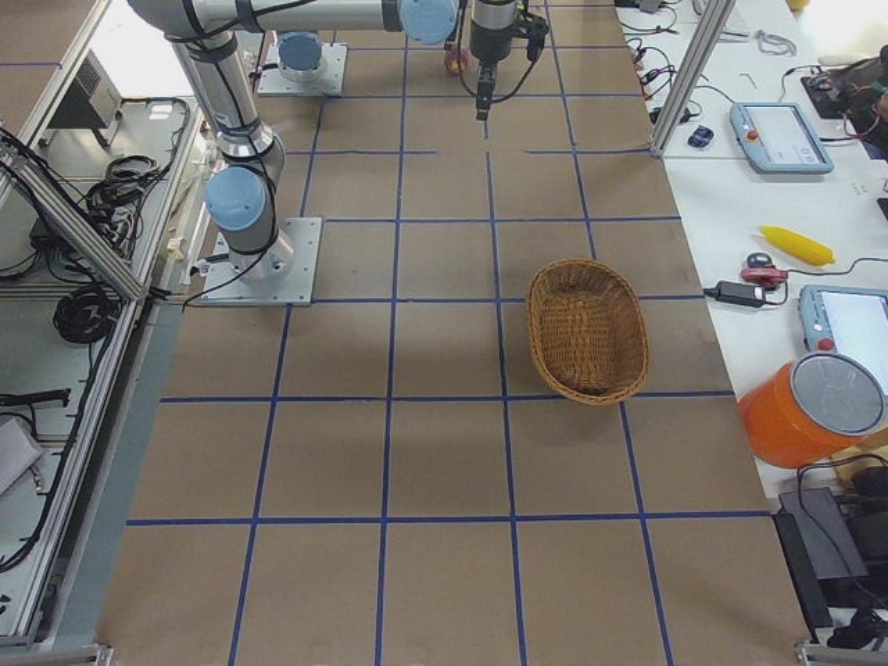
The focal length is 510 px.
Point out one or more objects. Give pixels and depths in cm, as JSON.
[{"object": "aluminium frame post", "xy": [711, 32], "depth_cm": 110.0}, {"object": "orange object", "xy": [813, 408], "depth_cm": 91.2}, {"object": "yellow corn toy", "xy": [791, 244], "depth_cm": 130.8}, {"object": "black power adapter", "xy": [726, 289], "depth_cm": 125.9}]
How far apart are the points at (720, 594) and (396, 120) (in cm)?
138.1
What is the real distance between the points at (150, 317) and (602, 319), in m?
1.829
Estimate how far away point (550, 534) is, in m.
0.932
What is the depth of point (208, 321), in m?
1.156
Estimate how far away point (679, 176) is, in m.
1.478
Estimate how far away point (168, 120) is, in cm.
247.8
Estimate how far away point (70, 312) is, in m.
1.909
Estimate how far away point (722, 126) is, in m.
1.576
